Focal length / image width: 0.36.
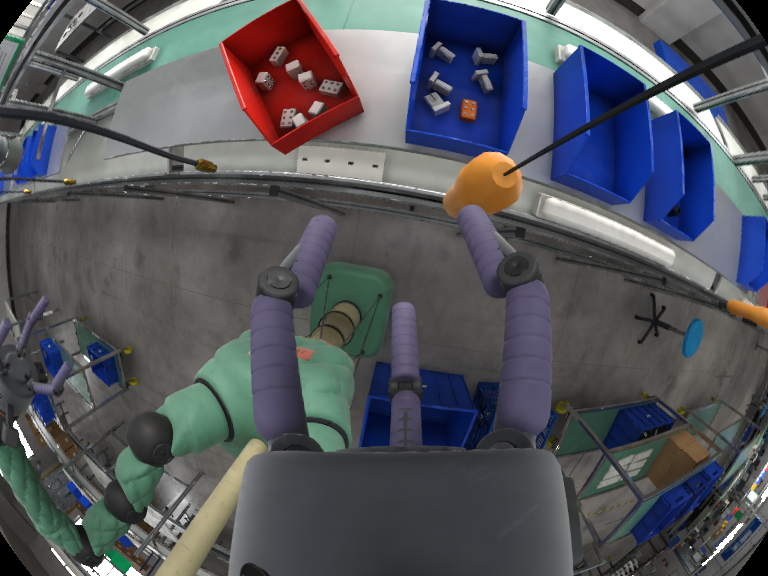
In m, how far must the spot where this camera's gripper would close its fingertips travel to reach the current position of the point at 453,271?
1.530

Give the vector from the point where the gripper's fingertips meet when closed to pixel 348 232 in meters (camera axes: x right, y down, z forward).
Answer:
(-0.219, -0.321, 1.476)

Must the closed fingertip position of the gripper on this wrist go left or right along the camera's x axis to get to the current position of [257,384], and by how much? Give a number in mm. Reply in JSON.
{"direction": "left", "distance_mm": 39}

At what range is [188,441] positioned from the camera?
38.3 cm

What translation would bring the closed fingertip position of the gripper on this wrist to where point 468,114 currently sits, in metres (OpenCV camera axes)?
(0.123, -0.258, 0.222)

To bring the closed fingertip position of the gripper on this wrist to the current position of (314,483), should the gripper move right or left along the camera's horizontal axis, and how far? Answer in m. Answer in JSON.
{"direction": "left", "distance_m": 0.018}

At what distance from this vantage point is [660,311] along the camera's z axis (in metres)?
1.508

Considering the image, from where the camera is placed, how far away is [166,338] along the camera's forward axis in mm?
1883

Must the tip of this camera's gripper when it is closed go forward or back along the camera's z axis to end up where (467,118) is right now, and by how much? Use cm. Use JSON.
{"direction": "forward", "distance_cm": 22.5}

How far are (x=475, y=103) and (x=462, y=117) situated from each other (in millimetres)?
35

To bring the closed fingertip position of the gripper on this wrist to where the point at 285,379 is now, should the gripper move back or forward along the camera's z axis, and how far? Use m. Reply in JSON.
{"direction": "back", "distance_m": 0.066}

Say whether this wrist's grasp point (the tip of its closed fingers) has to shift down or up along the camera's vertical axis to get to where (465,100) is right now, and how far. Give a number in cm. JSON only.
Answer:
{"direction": "up", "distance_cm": 28.3}

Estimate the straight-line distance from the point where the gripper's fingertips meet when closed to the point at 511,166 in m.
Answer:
0.121

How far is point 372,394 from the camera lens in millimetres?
1342

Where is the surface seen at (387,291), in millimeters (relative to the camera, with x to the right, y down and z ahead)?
(19, 19, 1466)

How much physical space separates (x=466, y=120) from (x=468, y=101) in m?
0.033

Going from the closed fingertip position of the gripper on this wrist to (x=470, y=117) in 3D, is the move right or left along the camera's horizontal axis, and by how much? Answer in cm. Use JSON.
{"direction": "right", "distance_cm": 12.6}

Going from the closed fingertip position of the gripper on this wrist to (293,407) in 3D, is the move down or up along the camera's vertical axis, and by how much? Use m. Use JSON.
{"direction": "down", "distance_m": 0.039}

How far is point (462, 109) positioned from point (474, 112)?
0.064 ft

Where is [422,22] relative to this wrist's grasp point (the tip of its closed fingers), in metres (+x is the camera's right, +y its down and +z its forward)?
(0.045, -0.355, 0.119)
